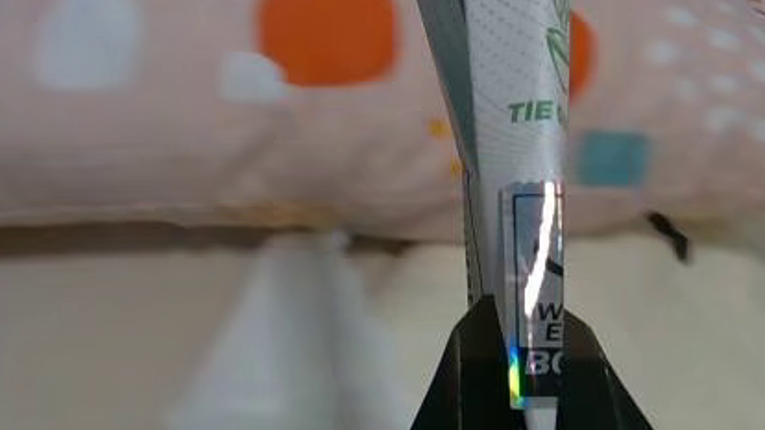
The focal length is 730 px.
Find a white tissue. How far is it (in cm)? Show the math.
Pixel: (292, 414)
Edges: (176, 406), (388, 341)
Span in pixels = sqrt((388 - 176)**2 + (406 - 341)**2) = 222 px
Physical span ~ 8.9 cm
Distance from the camera = focal length * physical span / span in pixels = 730 * 8.9 / 222 = 29.3 cm
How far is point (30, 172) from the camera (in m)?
0.28
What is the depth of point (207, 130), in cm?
29.5
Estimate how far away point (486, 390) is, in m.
0.08
